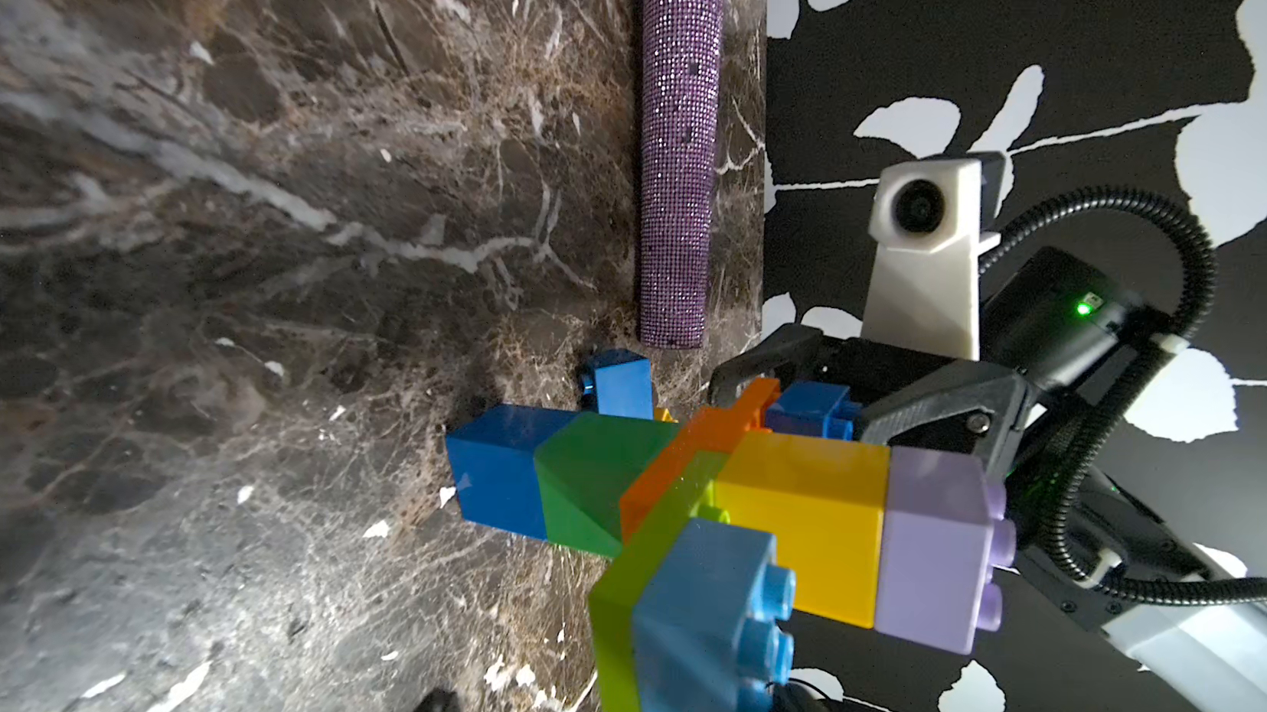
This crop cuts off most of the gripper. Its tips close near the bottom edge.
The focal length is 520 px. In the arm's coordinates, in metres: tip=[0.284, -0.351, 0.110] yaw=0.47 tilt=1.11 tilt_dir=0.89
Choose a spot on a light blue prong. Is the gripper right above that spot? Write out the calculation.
Light blue prong: pixel (705, 645)
Spot straight below the gripper: (304, 597)
Error right in the image ≈ 0.004 m
Error up in the image ≈ 0.014 m (measured parallel to the ground, though from here the point appears below the landing spot)
Image right, in the arm's axes = (cos(yaw), sin(yaw)) = (cos(0.47), sin(0.47)) = (0.892, 0.453)
Image up, in the arm's axes = (-sin(yaw), cos(yaw)) = (-0.453, 0.892)
Move = error right · image right + error up · image up = 0.004 · (0.892, 0.453) + 0.014 · (-0.453, 0.892) = (-0.003, 0.014) m
Target = tip + move = (0.284, -0.351) + (-0.003, 0.014) = (0.281, -0.337) m
Length of the move = √((-0.003)² + 0.014²) = 0.014 m
Lined up (within 0.02 m)? 0.014 < 0.02, so yes
